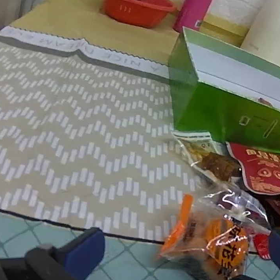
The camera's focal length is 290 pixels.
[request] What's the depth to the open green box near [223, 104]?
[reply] Somewhere near 32.2cm.
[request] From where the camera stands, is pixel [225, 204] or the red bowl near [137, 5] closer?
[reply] That's pixel [225, 204].
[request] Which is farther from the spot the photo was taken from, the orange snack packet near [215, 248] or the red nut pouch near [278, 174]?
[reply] That would be the red nut pouch.
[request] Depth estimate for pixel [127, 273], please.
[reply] Approximately 19.5cm.
